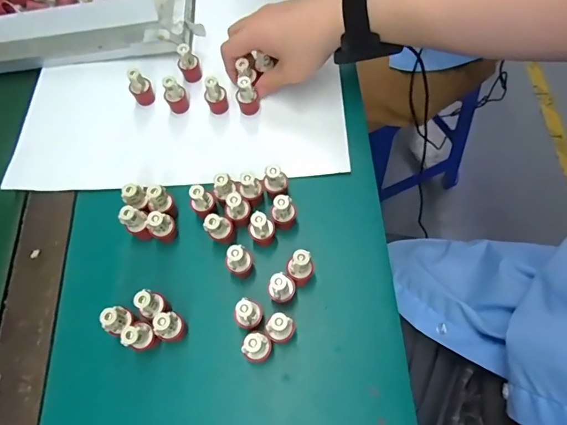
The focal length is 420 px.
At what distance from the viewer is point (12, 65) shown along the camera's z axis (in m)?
0.502

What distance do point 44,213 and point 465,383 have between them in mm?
443

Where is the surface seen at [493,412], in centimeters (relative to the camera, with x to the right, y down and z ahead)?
(18.9, 18.0, 37.9)

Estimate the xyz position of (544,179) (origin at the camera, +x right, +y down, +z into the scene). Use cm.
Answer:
(71.4, -9.2, 115.2)

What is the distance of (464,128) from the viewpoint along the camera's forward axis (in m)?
1.037

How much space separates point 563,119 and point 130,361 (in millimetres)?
1253

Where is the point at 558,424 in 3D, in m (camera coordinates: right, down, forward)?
(0.179, 0.138, 0.274)

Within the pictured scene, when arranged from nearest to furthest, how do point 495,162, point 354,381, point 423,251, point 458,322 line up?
point 354,381, point 458,322, point 423,251, point 495,162

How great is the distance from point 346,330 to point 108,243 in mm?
235

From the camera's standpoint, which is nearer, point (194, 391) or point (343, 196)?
point (194, 391)

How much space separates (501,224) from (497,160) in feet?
0.621

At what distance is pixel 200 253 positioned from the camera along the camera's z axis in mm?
404

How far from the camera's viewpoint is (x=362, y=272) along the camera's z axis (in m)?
0.381

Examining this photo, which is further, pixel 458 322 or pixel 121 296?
pixel 458 322

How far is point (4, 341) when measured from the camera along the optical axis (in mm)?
376

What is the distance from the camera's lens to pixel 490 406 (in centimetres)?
38.5

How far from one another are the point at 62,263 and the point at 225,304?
161 millimetres

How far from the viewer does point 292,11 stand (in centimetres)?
39.7

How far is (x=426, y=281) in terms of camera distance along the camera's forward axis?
18.15 inches

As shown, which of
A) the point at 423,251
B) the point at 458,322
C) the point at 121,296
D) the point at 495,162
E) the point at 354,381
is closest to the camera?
the point at 354,381

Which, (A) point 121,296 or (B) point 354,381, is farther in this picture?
(A) point 121,296

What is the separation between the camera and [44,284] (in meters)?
0.395

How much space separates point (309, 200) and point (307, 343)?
5.27 inches
